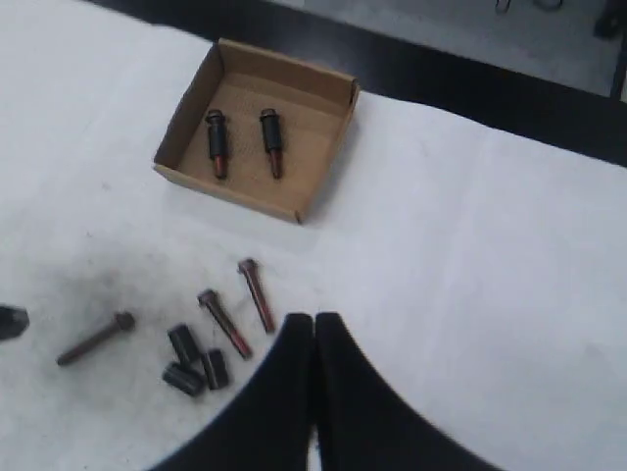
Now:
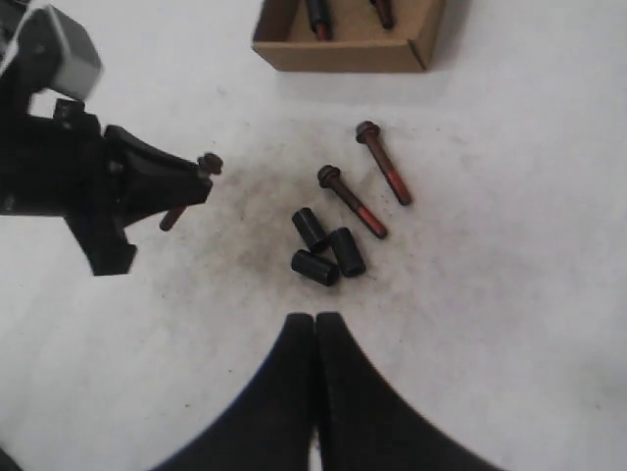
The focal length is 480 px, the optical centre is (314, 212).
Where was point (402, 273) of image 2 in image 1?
hidden
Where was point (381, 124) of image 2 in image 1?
[259, 260]
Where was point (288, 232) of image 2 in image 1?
[159, 340]
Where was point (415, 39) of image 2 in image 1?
[300, 210]
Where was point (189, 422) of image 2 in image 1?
out of view
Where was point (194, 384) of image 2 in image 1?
out of view
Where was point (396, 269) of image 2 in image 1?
hidden
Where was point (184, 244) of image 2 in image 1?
[45, 333]
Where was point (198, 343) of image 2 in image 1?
[53, 438]
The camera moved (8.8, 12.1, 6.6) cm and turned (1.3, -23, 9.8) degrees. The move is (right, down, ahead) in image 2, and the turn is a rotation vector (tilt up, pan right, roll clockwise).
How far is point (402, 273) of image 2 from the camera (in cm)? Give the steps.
Match in image 1: hidden, so can't triangulate
Depth ≈ 34.2 cm
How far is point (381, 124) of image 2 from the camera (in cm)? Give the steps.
Match in image 1: (259, 260)
Lens distortion: small
With the camera's turn undone = (259, 260) rotated by (-1.3, 23, -9.8) degrees = (466, 265)
Disparity in y = 265 - 124 = 141 px
Pixels from centre = 265 - 212 = 53 px
Depth = (focal length · move down - pixels from centre · move ahead) / disparity = (480 · 12.1 - 53 · 6.6) / 141 = (5808 - 349.8) / 141 = 5458.2 / 141 = 38.7 cm
